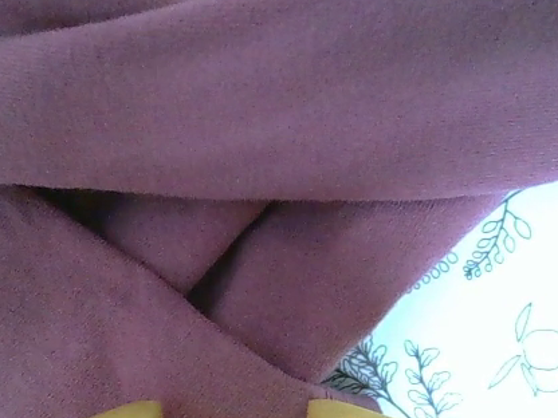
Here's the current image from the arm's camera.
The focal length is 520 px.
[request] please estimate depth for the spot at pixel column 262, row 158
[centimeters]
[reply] Approximately 8.2 centimetres.
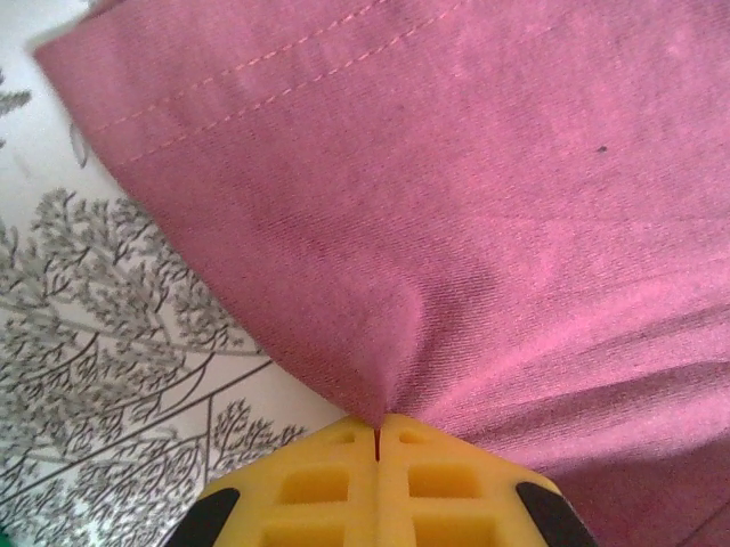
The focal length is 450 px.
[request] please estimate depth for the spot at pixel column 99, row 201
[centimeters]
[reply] Approximately 8.2 centimetres.
